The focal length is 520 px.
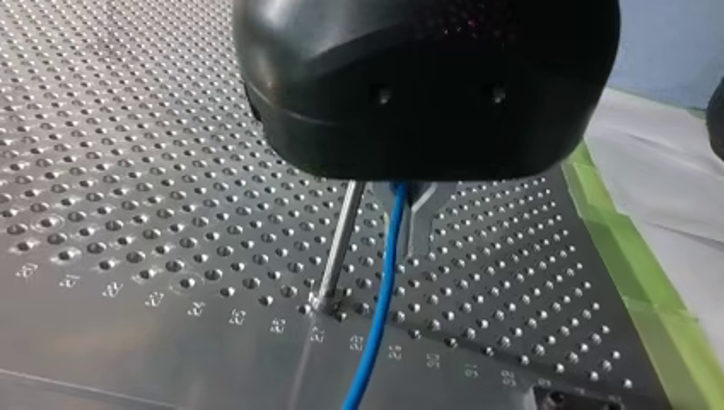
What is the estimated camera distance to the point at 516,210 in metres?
0.41

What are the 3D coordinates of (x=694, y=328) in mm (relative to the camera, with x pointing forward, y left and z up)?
(339, -213, -70)

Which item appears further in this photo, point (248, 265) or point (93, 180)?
point (93, 180)

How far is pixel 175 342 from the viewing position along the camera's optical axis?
0.23 m

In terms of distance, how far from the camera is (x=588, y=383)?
276 mm

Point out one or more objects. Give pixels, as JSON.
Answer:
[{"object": "thin blue cable", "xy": [386, 289]}, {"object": "black housing", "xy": [427, 84]}]

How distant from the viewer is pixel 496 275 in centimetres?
33.3

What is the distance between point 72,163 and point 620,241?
39.3 cm

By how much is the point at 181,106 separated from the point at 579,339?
330 mm

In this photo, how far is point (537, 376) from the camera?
10.67 inches

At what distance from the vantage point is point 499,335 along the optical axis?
28.9 cm

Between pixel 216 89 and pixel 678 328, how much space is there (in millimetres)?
395

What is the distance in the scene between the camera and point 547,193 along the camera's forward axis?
444 mm

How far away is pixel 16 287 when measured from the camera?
0.772 ft

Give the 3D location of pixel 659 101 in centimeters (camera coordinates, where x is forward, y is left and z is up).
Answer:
(84.1, -47.2, 19.3)

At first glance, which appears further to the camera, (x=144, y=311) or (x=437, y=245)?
(x=437, y=245)

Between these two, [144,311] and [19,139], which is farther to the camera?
[19,139]

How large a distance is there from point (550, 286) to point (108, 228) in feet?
0.89
